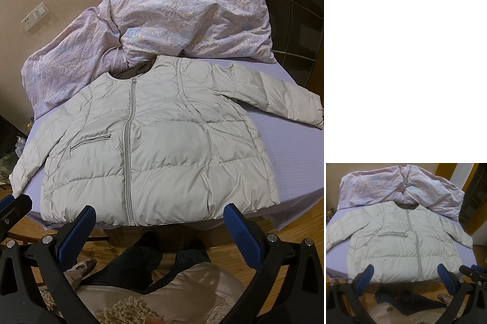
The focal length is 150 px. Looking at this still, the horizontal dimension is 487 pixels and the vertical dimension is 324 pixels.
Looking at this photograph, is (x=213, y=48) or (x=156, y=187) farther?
(x=213, y=48)

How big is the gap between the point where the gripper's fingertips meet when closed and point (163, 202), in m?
0.156

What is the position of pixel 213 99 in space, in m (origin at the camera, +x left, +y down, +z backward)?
(-0.143, -0.174, -0.383)

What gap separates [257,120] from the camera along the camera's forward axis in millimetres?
371

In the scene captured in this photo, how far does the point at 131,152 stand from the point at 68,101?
16.81 inches

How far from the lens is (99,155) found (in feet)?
1.131

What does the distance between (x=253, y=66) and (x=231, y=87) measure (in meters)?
0.236

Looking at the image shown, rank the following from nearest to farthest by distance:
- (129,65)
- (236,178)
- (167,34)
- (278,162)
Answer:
(236,178)
(278,162)
(167,34)
(129,65)

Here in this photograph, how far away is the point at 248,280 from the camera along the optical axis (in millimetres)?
654

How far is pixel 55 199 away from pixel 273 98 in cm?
66.1

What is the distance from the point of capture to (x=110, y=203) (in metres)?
0.296

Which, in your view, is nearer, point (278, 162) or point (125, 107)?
point (278, 162)

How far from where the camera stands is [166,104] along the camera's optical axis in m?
0.405

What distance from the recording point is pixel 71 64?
0.456m

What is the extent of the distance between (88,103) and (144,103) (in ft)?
0.742

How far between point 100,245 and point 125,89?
3.311ft

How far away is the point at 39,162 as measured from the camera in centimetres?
44.9

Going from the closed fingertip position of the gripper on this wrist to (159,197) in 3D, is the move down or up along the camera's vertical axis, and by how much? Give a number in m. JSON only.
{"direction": "down", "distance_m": 0.030}

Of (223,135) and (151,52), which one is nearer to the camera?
(223,135)

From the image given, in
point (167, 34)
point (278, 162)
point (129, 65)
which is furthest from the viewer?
point (129, 65)

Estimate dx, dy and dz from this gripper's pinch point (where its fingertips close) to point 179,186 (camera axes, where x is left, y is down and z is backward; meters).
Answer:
(-0.034, 0.009, -0.159)

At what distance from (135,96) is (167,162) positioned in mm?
253

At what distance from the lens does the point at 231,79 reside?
0.384m

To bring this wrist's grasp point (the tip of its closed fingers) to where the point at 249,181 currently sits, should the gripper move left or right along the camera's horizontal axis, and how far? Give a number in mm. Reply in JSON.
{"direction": "right", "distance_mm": 169}

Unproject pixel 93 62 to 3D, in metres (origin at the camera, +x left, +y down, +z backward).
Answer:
(0.267, -0.391, -0.470)

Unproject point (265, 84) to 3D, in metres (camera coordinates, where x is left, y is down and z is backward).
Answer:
(-0.322, -0.241, -0.355)

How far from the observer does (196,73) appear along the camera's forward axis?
0.446m
